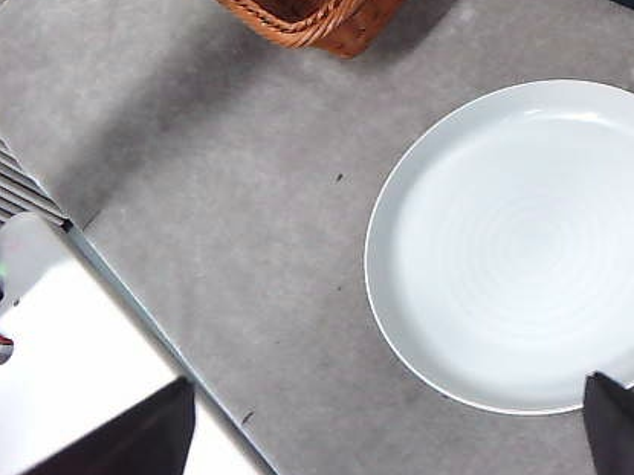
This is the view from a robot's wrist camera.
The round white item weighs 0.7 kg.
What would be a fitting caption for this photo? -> An empty white plate and a woven basket on a grey surface.
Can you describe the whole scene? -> A round white plate sits empty on a mottled grey surface, with part of a brown woven basket at the top. A bright white surface fills the lower left corner beyond the grey surface's edge. Dark gripper fingers poke in at the bottom.
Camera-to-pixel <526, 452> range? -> Looks like 32.3 cm.
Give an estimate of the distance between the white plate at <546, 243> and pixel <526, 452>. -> About 10.7 cm.
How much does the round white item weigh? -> It weighs 0.7 kg.
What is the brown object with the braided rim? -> It is a woven basket.
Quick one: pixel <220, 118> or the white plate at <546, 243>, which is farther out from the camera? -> Pixel <220, 118> sits farther back.
